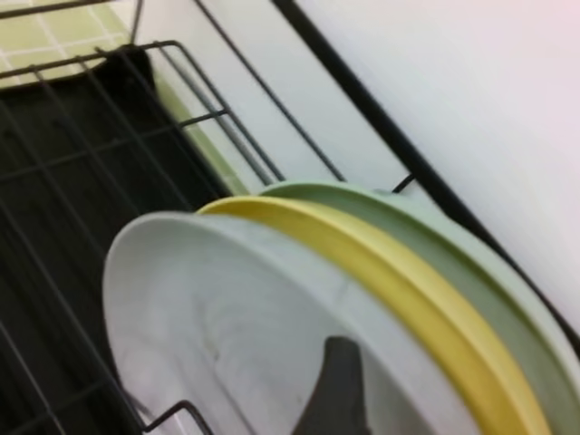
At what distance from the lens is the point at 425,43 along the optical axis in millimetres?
237

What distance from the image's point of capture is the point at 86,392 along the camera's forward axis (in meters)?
0.275

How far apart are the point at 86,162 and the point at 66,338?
0.115 meters

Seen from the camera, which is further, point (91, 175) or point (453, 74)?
point (91, 175)

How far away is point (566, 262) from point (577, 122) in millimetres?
58

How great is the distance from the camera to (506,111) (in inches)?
8.70

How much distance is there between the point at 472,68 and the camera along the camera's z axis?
0.225 m

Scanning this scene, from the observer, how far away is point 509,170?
0.757 feet

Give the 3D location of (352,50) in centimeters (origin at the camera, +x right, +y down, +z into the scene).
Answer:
(3.5, -9.0, 27.1)

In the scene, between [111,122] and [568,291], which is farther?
[111,122]

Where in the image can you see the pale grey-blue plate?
(227, 325)

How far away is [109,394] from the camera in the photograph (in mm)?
282

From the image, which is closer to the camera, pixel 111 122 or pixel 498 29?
pixel 498 29

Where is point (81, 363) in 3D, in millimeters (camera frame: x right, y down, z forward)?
(-102, 67, 286)

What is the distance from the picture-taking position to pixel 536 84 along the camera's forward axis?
8.21 inches

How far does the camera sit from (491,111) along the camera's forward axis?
0.741ft

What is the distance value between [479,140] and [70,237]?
0.225m

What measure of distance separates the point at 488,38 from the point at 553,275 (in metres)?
0.101
